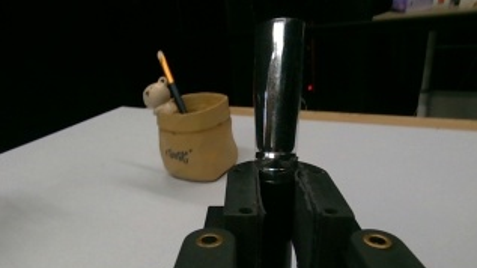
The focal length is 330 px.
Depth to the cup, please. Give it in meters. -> I'd say 0.319 metres.
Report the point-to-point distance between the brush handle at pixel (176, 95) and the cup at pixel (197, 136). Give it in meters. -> Looks like 0.058 metres.
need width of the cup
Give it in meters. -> Around 0.075 metres, I'd say.
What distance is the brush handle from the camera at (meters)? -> Around 0.343 metres.
